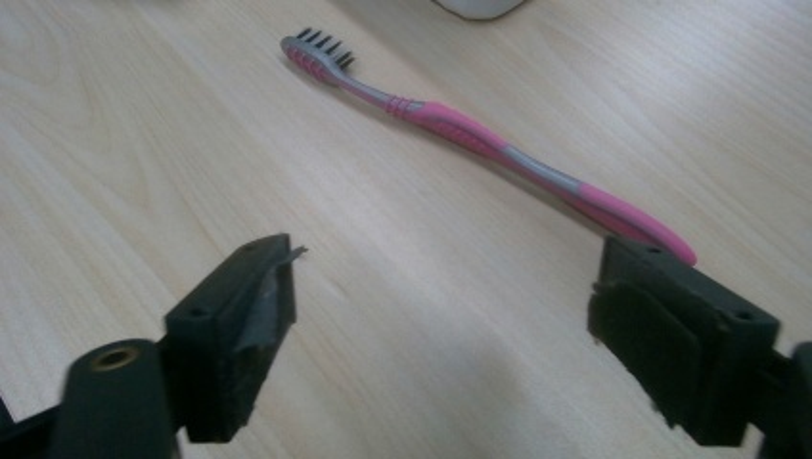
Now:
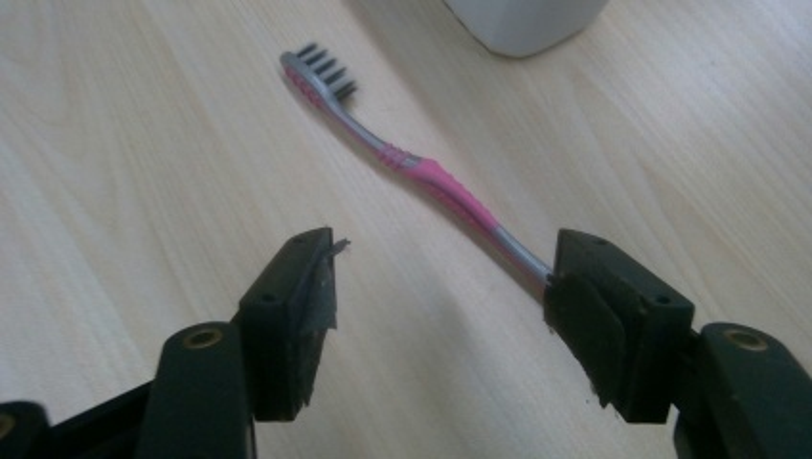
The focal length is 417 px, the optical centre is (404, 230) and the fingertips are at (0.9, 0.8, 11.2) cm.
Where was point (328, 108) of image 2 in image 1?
[332, 75]
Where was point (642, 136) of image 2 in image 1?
[617, 67]
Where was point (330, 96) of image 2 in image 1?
[332, 64]
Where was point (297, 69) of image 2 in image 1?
[298, 47]
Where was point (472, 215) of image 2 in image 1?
[481, 140]
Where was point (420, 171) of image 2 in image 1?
[425, 111]
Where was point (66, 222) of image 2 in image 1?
[99, 208]
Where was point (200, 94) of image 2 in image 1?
[211, 86]
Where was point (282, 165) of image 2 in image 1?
[297, 131]
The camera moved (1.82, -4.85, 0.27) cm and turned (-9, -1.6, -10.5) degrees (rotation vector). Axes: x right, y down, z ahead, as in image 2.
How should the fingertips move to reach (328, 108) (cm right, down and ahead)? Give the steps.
In image 1: (332, 75)
Lens distortion: small
Corrected for the turn = (332, 75) rotated by (9, 1.6, 10.5) degrees = (377, -14)
Disparity in y = -14 − 108 = -122 px
Pixels from centre = -14 − 230 = -244 px
Depth = (focal length × move down − pixels from centre × move ahead) / disparity = (417 × (-4.85) − (-244) × 0.27) / (-122) = (-2022.45 − (-65.88)) / (-122) = -1956.57 / (-122) = 16.0 cm
Right of the camera = (x − centre x) × depth / focal length = (328 − 404) × 16.0 / 417 = -2.9 cm
Down from the camera = (y − centre y) × depth / focal length = (108 − 230) × 16.0 / 417 = -4.7 cm
From the fingertips = (right, down, depth) − fingertips = (-2.9, -4.7, 16.0) − (0.9, 0.8, 11.2) = (-3.8, -5.5, 4.8) cm
Is that point where the fingertips would close? no
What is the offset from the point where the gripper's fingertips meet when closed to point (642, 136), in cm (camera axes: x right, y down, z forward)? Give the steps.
In image 1: (617, 67)
Lens distortion: small
Corrected for the turn = (617, 67) rotated by (9, 1.6, 10.5) degrees = (683, 31)
Disparity in y = 31 − 136 = -105 px
Pixels from centre = 31 − 230 = -199 px
Depth = (focal length × move down − pixels from centre × move ahead) / disparity = (417 × (-4.85) − (-199) × 0.27) / (-105) = (-2022.45 − (-53.73)) / (-105) = -1968.72 / (-105) = 18.7 cm
Right of the camera = (x − centre x) × depth / focal length = (642 − 404) × 18.7 / 417 = 10.7 cm
Down from the camera = (y − centre y) × depth / focal length = (136 − 230) × 18.7 / 417 = -4.2 cm
From the fingertips = (right, down, depth) − fingertips = (10.7, -4.2, 18.7) − (0.9, 0.8, 11.2) = (9.8, -5.0, 7.5) cm
Is that point where the fingertips would close? no
